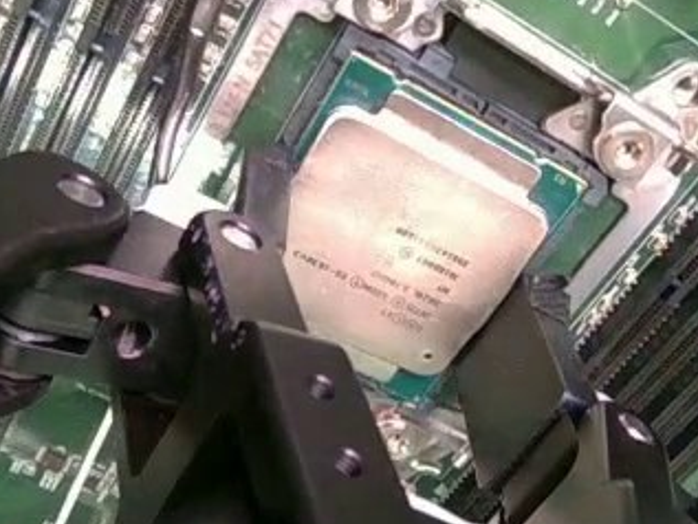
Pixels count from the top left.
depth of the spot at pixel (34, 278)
It's 3.8 in away.
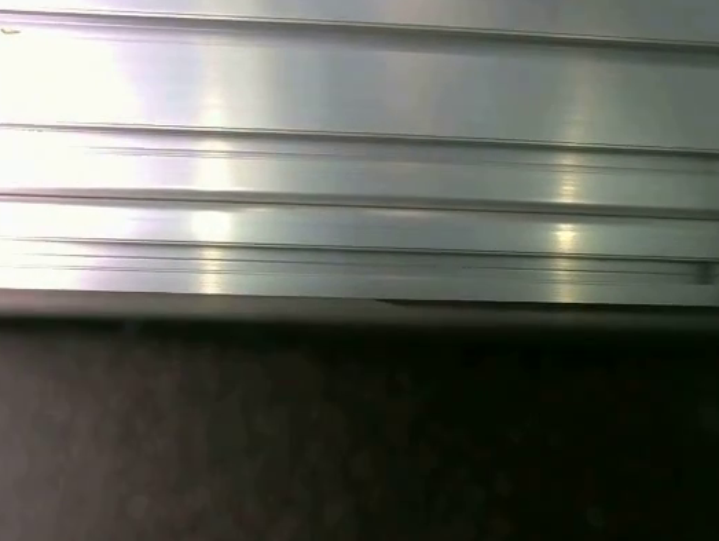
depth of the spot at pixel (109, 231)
It's 8.0 in away.
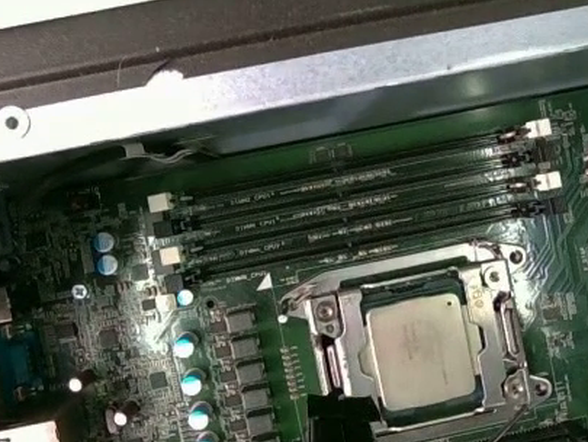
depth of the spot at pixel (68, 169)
It's 6.9 in away.
